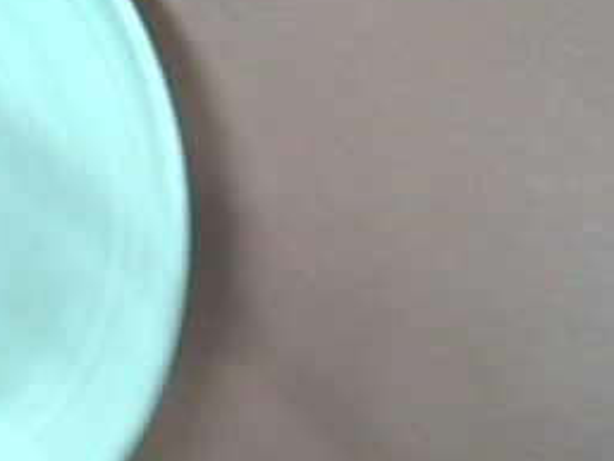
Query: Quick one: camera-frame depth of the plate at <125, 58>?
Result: Looks like 19.6 cm.
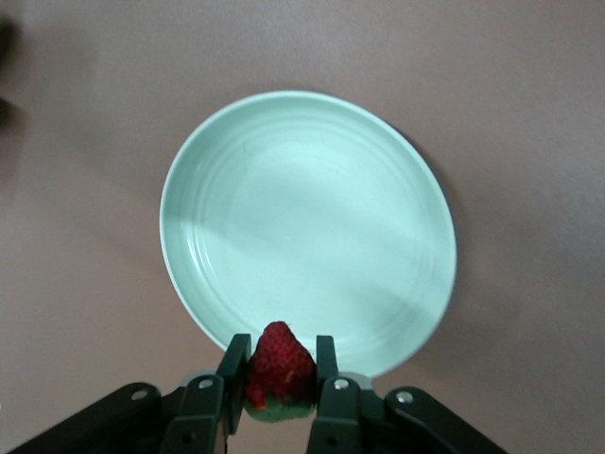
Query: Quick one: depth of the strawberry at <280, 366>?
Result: Looks like 13.4 cm.
